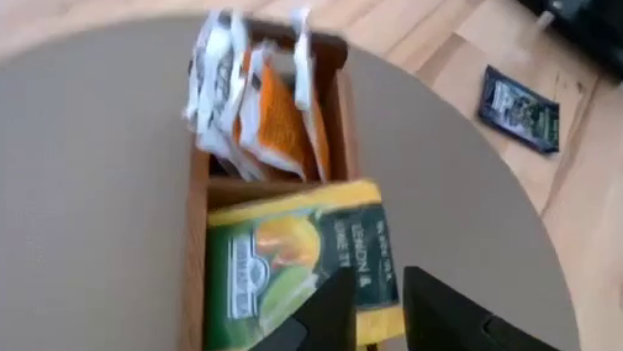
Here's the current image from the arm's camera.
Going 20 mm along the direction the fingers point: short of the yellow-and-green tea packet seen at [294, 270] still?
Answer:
Yes
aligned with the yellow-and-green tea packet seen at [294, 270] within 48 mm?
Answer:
Yes
